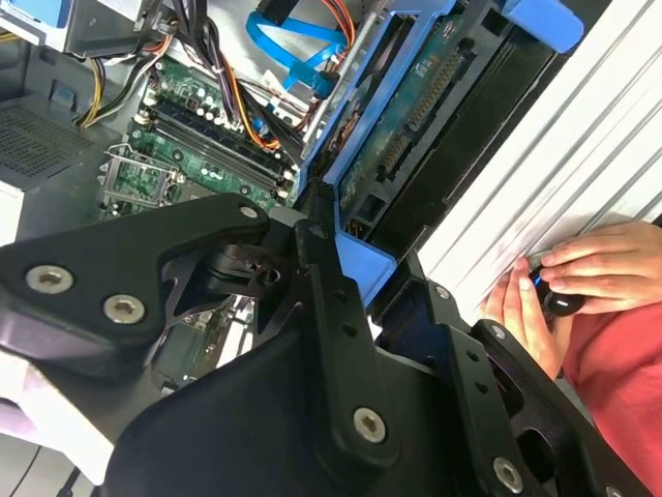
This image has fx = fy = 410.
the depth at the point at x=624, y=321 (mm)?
624 mm
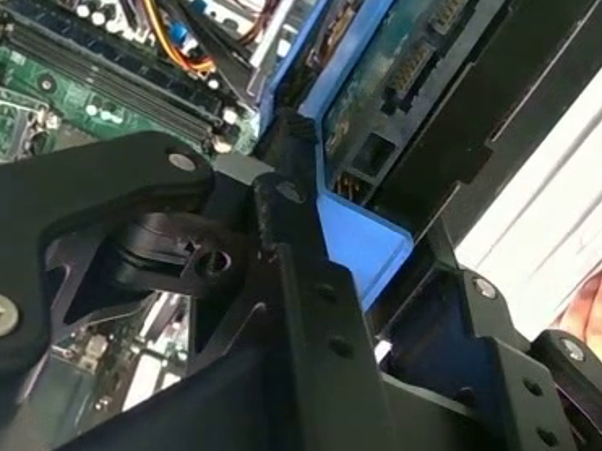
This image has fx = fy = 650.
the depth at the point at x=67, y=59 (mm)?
377 mm
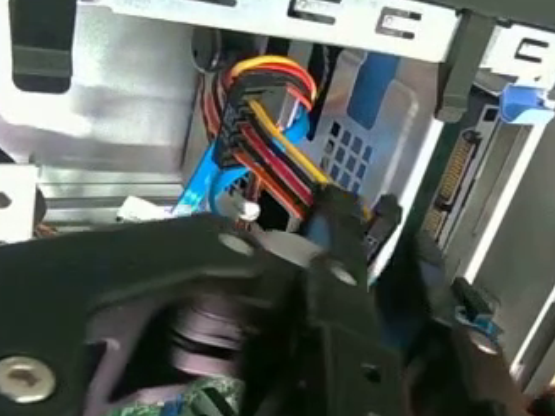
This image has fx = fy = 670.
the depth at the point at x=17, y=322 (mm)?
76 mm
